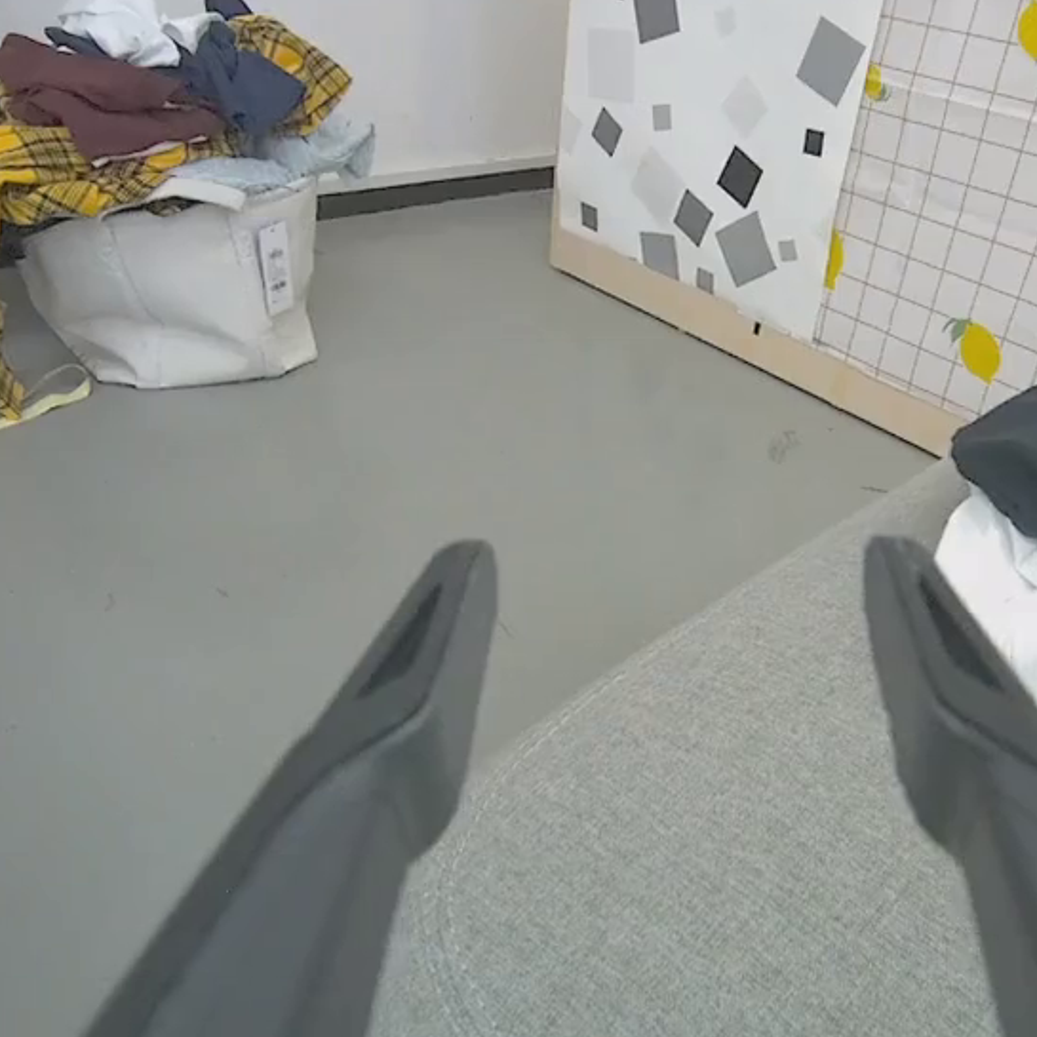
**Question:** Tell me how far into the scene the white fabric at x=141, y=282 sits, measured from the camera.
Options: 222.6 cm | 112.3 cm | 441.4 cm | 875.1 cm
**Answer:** 112.3 cm

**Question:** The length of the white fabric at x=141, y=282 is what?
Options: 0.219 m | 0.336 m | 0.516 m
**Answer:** 0.336 m

